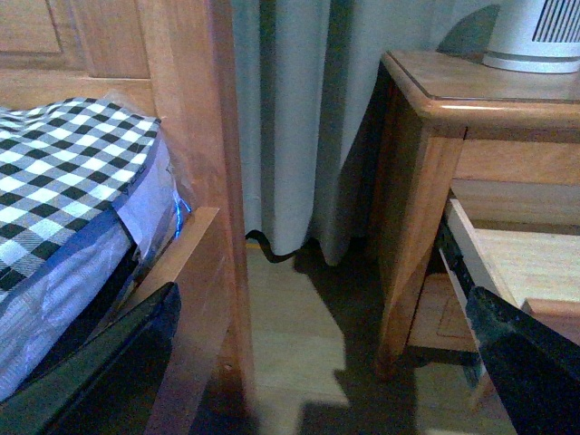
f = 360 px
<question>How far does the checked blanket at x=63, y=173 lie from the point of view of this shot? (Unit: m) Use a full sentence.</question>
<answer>The camera sees the checked blanket at x=63, y=173 at a depth of 0.225 meters.</answer>
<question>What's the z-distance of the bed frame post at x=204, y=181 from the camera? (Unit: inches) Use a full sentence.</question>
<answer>Relative to the camera, the bed frame post at x=204, y=181 sits at a depth of 13.8 inches.</answer>
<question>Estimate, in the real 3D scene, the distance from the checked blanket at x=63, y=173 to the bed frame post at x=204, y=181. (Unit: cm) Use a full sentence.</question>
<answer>The actual distance between the checked blanket at x=63, y=173 and the bed frame post at x=204, y=181 is close to 13.9 centimeters.</answer>
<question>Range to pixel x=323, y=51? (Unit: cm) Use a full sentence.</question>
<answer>The distance from the camera to pixel x=323, y=51 is 69.1 centimeters.</answer>
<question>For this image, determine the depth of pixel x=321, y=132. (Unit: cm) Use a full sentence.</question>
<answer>In camera coordinates, pixel x=321, y=132 has a depth of 79.5 centimeters.</answer>
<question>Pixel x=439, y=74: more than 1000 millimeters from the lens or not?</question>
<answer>No</answer>
